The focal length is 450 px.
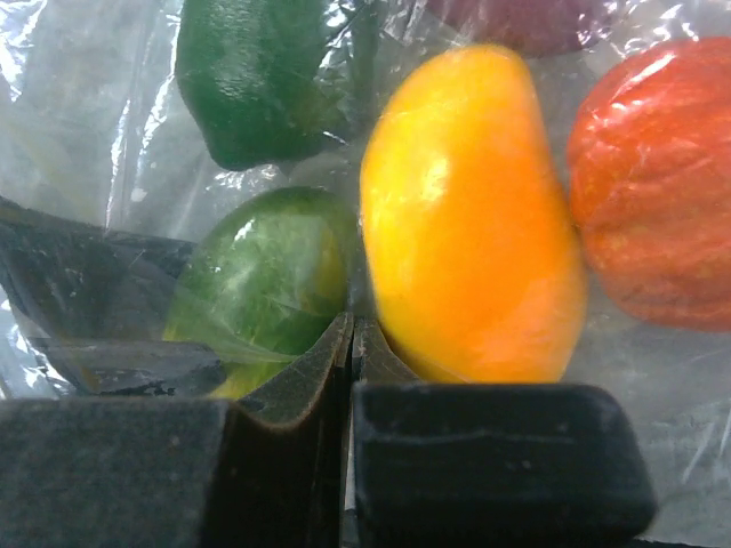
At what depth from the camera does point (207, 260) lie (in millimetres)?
151

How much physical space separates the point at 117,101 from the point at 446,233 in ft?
0.566

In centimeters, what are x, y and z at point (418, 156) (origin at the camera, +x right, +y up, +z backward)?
(1.3, 3.2, -12.7)

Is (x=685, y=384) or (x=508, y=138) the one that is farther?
(x=685, y=384)

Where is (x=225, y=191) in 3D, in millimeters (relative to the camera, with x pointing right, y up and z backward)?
(-64, 34, -194)

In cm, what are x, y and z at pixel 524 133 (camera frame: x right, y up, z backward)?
(4.2, 3.9, -12.6)

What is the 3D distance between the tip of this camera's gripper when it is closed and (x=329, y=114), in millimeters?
72

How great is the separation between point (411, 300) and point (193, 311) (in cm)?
7.6

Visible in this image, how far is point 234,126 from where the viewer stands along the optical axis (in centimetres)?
15.1

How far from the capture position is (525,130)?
0.126 metres

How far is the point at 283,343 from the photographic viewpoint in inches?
5.58

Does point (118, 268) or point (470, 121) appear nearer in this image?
point (470, 121)

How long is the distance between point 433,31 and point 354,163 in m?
0.054

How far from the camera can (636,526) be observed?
0.094 ft

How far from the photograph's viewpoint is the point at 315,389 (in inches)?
3.29

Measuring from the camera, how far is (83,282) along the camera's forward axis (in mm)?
183

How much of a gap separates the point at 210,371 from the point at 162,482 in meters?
0.125

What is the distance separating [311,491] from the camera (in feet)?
0.196

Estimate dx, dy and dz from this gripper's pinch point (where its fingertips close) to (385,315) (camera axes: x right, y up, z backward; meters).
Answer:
(0.006, 0.004, 0.017)

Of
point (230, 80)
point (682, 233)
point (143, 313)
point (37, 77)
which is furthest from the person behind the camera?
point (37, 77)

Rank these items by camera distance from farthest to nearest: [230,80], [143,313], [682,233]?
1. [143,313]
2. [230,80]
3. [682,233]

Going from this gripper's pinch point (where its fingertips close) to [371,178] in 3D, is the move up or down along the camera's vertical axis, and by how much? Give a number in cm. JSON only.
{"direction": "up", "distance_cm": 4.5}

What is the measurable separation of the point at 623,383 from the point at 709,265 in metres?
0.067

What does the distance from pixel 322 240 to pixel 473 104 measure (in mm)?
61

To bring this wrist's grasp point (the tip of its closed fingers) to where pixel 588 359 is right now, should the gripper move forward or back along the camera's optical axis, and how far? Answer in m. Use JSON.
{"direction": "forward", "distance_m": 0.019}

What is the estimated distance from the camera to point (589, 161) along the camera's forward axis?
12.4cm

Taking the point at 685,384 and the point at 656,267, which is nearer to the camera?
the point at 656,267
